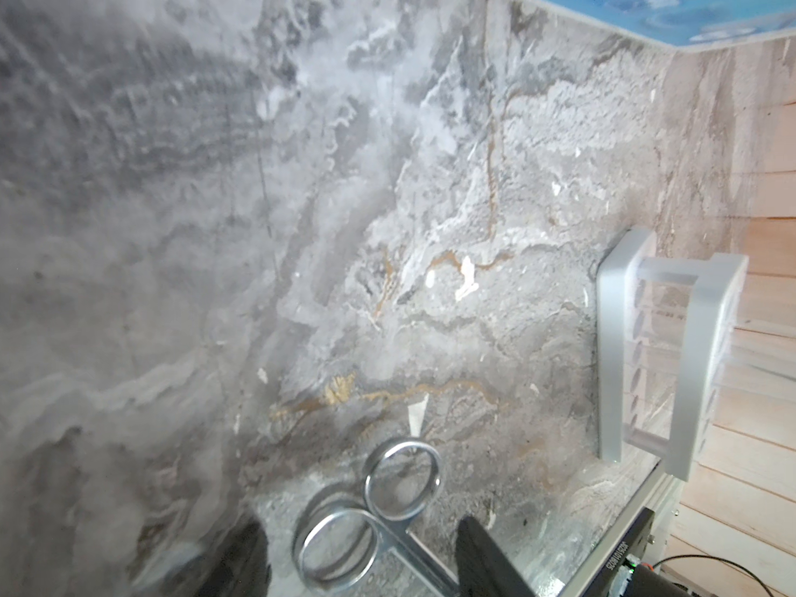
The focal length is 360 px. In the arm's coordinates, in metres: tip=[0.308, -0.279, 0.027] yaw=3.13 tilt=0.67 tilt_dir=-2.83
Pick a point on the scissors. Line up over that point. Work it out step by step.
Scissors: at (390, 536)
Going straight down, the gripper lands at: (320, 502)
Offset right in the image ≈ 0.028 m
Offset up in the image ≈ -0.028 m
Image right, in the arm's axes = (cos(yaw), sin(yaw)) = (cos(3.13), sin(3.13)) = (-1.000, 0.012)
Image up, in the arm's axes = (-sin(yaw), cos(yaw)) = (-0.012, -1.000)
Move = offset right * image right + offset up * image up = 0.028 * (-1.000, 0.012) + (-0.028) * (-0.012, -1.000) = (-0.028, 0.028) m
New position = tip + move = (0.308, -0.279) + (-0.028, 0.028) = (0.280, -0.251) m
Distance to move = sqrt((-0.028)^2 + 0.028^2) = 0.040 m
Lined up to begin with (within 0.02 m)? 0.040 >= 0.02, so no
